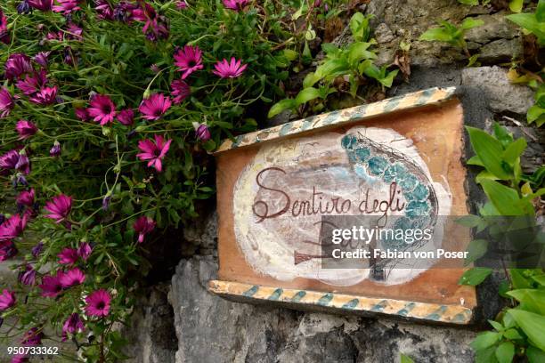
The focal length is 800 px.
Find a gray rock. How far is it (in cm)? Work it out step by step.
Pixel: (499, 89)
Endpoints: (464, 68), (529, 107)
Span in pixels = sqrt((529 - 464)^2 + (107 - 68)^2) = 76 px
True span ≈ 10.5 cm
Distance = focal length * true span / span in pixels = 800 * 10.5 / 76 = 110.5 cm
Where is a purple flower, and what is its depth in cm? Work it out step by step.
Pixel: (154, 151)
Endpoints: (151, 165), (157, 135)
Span in pixels = sqrt((157 - 151)^2 + (165 - 135)^2) = 31 px
True span ≈ 4.7 cm
Distance = focal length * true span / span in pixels = 800 * 4.7 / 31 = 121.3 cm
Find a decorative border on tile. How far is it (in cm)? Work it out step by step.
Pixel: (345, 302)
Endpoints: (208, 286), (472, 316)
Span in pixels = sqrt((472 - 208)^2 + (316 - 286)^2) = 266 px
True span ≈ 37.2 cm
Distance = focal length * true span / span in pixels = 800 * 37.2 / 266 = 111.9 cm
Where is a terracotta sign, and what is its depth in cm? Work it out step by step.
Pixel: (353, 205)
Endpoints: (219, 230), (465, 195)
Span in pixels = sqrt((465 - 219)^2 + (230 - 195)^2) = 248 px
True span ≈ 35.7 cm
Distance = focal length * true span / span in pixels = 800 * 35.7 / 248 = 115.2 cm
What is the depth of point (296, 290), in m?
1.20
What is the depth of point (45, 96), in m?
1.24
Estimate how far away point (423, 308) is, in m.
1.05
